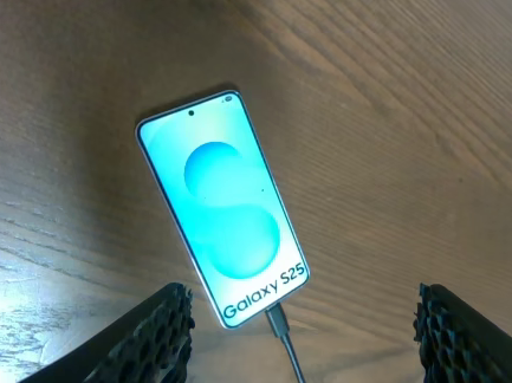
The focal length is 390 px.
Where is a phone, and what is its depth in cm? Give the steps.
Location: (198, 140)
Endpoints: (184, 105), (265, 309)
Apparent size = sqrt((265 - 184)**2 + (309 - 105)**2) = 219 px
Actual size ~ 14.4 cm
Depth = focal length * actual size / apparent size = 390 * 14.4 / 219 = 25.6 cm
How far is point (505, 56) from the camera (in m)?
0.41
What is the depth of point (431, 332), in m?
0.09
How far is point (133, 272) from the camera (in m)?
0.23
